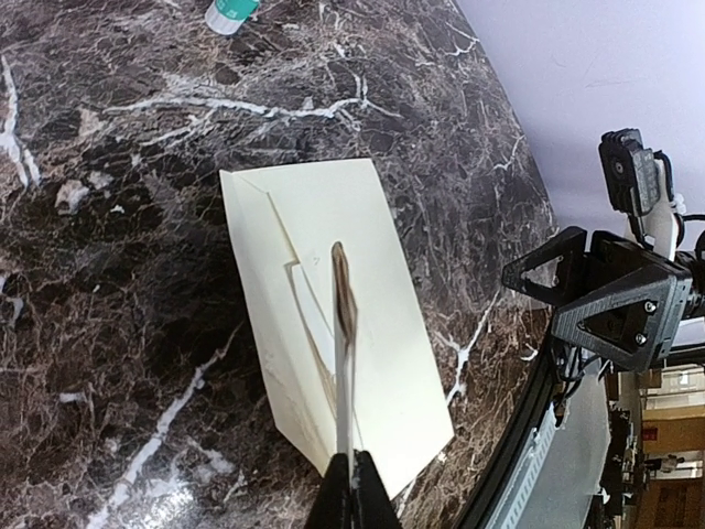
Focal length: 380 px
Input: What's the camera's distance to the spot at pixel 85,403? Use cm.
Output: 11.9 cm.
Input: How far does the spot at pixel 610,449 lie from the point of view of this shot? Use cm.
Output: 251.5 cm.
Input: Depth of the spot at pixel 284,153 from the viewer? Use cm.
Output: 21.1 cm.
